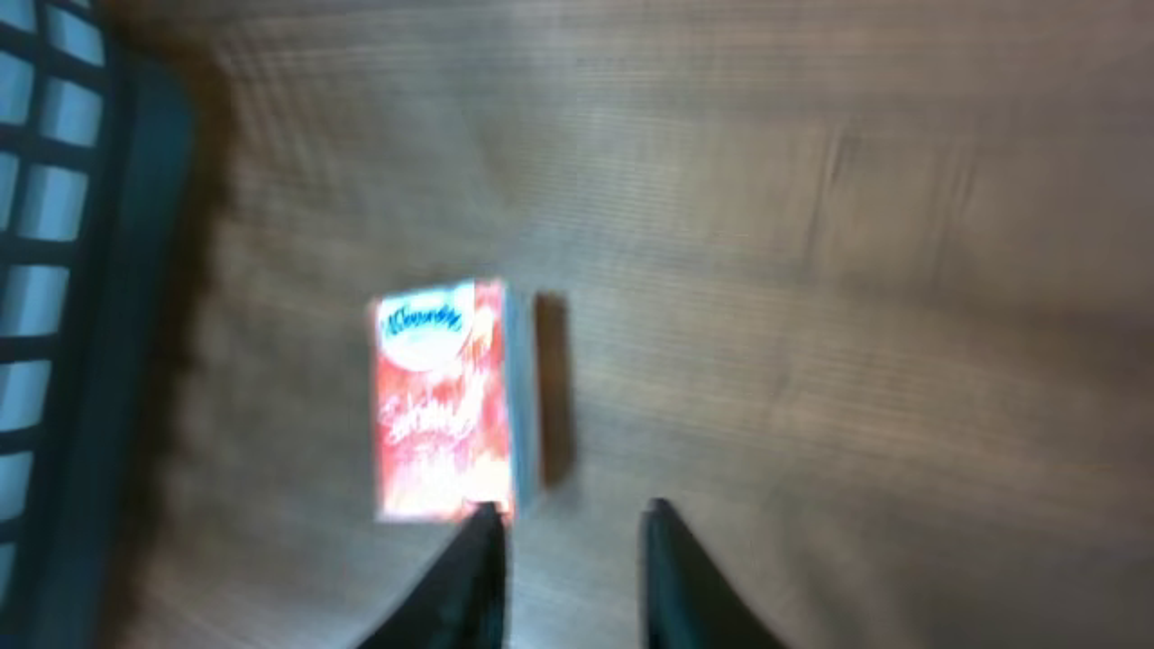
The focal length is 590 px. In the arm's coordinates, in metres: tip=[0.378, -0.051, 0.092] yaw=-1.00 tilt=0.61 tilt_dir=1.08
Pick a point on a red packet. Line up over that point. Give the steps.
Red packet: pixel (458, 458)
Where the gripper would land: (673, 450)
Offset right in the picture ≈ -0.062 m
Offset up in the picture ≈ -0.003 m
Picture right, in the arm's axes = (cos(yaw), sin(yaw)) = (cos(-1.00), sin(-1.00)) = (0.540, -0.841)
Picture up, in the arm's axes = (-sin(yaw), cos(yaw)) = (0.841, 0.540)
Move = offset right × picture right + offset up × picture up = -0.062 × (0.540, -0.841) + (-0.003) × (0.841, 0.540) = (-0.036, 0.051) m
Goal = tip + move = (0.378, -0.051) + (-0.036, 0.051) = (0.342, 0.000) m
Distance to move = √((-0.036)² + 0.051²) = 0.062 m
Lined up already (within 0.02 m)? 0.062 ≥ 0.02, so no
